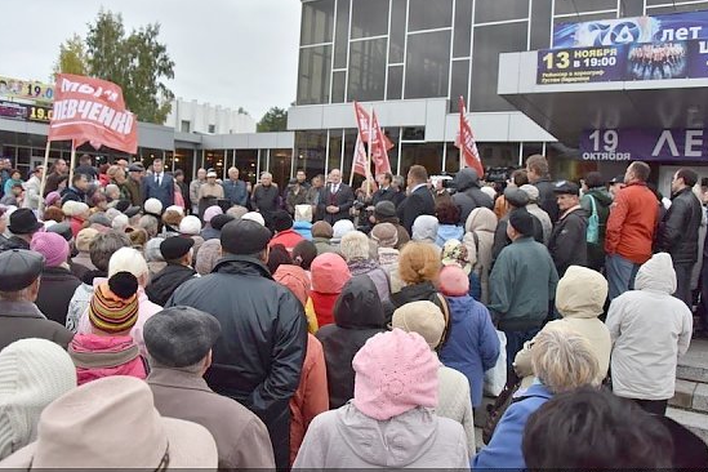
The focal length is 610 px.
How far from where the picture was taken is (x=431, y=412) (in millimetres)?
2245

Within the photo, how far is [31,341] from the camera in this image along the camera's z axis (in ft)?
6.26

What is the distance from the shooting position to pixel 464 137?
10749 mm

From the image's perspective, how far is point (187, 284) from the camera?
3360 millimetres

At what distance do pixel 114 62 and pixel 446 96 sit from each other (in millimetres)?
28267

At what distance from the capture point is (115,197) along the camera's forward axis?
30.8ft

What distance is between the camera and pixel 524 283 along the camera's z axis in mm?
5240

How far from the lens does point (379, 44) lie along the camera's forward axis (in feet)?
71.9

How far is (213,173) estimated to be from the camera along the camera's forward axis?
11.6m

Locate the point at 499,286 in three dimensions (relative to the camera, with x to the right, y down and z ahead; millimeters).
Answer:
(1258, 439, 5234)

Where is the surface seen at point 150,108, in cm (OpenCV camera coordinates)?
(-1403, -875, 4175)

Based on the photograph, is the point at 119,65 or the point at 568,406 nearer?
the point at 568,406

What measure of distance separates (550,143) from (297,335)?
54.8 feet

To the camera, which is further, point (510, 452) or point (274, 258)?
point (274, 258)

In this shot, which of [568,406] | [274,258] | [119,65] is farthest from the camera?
[119,65]

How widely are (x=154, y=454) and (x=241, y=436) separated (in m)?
0.73

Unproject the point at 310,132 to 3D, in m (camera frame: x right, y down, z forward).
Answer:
(-1.73, -4.10, 23.90)

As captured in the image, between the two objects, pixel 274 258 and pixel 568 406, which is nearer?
pixel 568 406

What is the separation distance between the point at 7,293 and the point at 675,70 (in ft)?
31.6

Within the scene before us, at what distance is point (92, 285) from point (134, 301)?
47.3 inches

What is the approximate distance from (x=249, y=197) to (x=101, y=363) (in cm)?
1155

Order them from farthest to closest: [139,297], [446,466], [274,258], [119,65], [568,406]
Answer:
[119,65], [274,258], [139,297], [446,466], [568,406]

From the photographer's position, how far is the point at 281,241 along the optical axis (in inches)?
240
